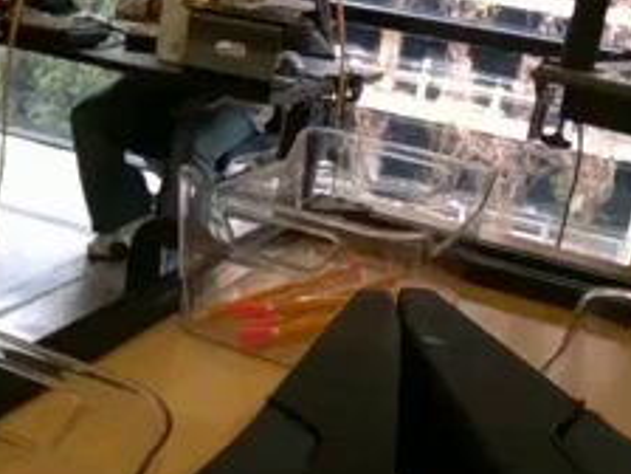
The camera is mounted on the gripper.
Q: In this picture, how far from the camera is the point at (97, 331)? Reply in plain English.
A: Along the camera's viewing axis, the point at (97, 331) is 57.5 cm out.
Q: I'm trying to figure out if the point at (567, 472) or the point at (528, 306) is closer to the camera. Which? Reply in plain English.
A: Between the point at (567, 472) and the point at (528, 306), the lens is nearest to the point at (567, 472).
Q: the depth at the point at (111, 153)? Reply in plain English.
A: Seen from the camera, the point at (111, 153) lies at a depth of 288.8 cm.
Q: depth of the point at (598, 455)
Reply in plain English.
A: The range from the camera to the point at (598, 455) is 6.6 cm.
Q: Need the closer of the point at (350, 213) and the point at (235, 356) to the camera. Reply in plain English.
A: When the point at (350, 213) and the point at (235, 356) are compared by distance to the camera, the closer is the point at (235, 356).
